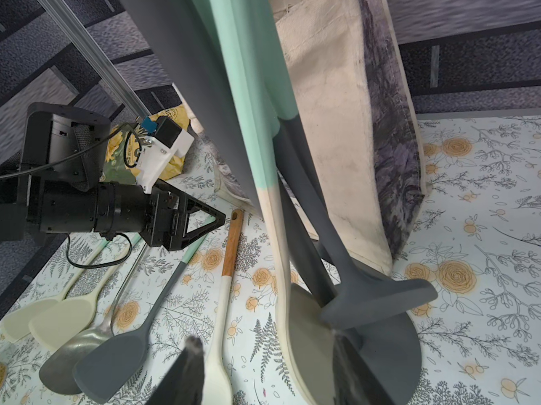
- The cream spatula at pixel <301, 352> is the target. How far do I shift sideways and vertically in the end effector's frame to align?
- right: 0.9 inches and down: 3.4 inches
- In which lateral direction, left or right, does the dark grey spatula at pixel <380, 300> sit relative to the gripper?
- right
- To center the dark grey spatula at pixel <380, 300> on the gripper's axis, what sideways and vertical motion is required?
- right: 3.0 inches and down: 2.3 inches
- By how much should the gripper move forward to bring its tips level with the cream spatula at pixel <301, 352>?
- 2.4 inches
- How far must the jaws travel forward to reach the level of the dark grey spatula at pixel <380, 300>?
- 3.1 inches
